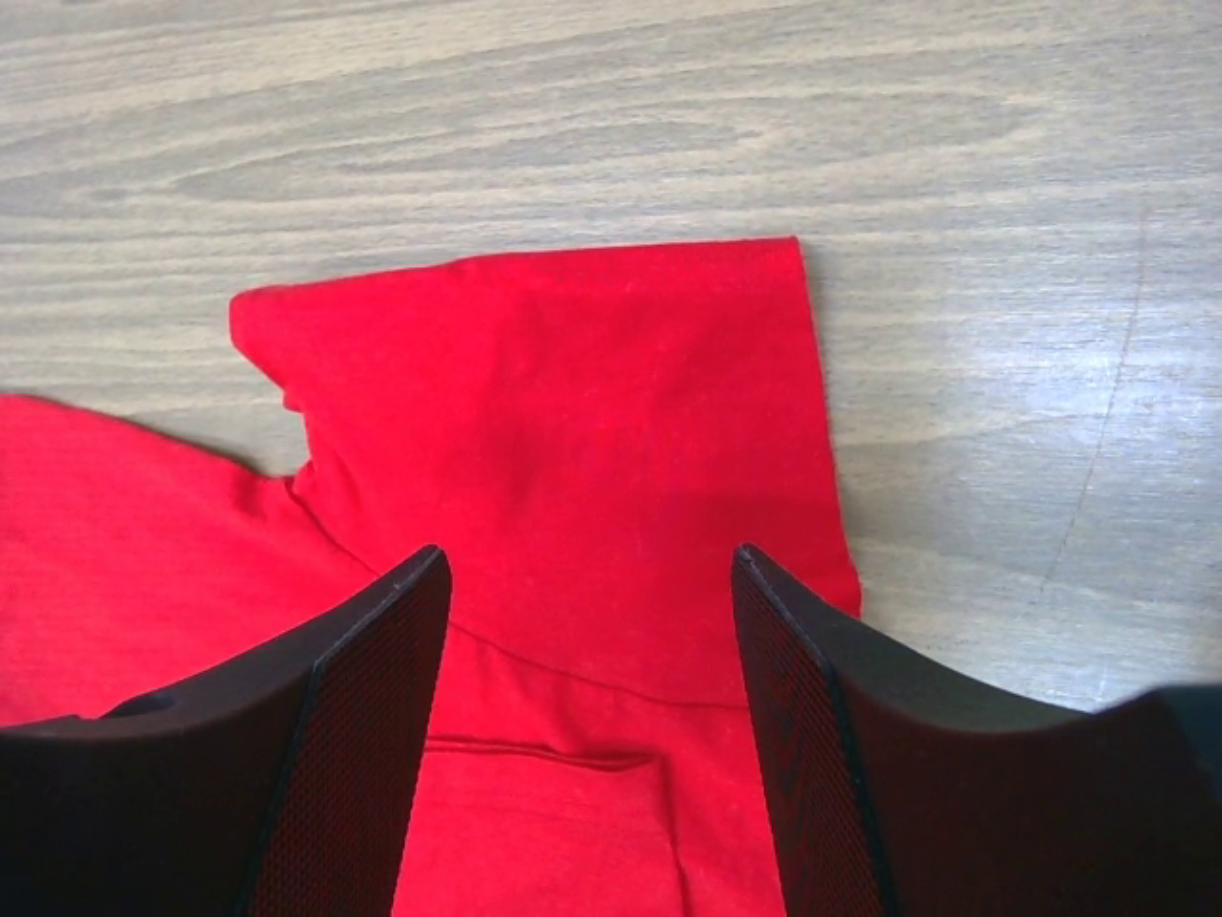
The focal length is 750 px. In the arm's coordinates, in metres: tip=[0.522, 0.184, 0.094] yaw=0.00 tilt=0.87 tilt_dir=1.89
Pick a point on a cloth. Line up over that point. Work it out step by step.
Cloth: pixel (587, 421)
Spot straight below the gripper: (681, 515)
Error right in the image: about -0.028 m
Error up in the image: about 0.028 m
Image right, in the arm's axes = (cos(yaw), sin(yaw)) = (cos(0.00), sin(0.00)) = (1.000, 0.000)
Image up, in the arm's axes = (-sin(yaw), cos(yaw)) = (0.000, 1.000)
Move = error right * image right + error up * image up = -0.028 * (1.000, 0.000) + 0.028 * (0.000, 1.000) = (-0.028, 0.028) m
New position = tip + move = (0.522, 0.184) + (-0.028, 0.028) = (0.494, 0.212) m
Length of the move = sqrt((-0.028)^2 + 0.028^2) = 0.040 m
Lined up before the move (within 0.02 m)? 0.040 >= 0.02, so no
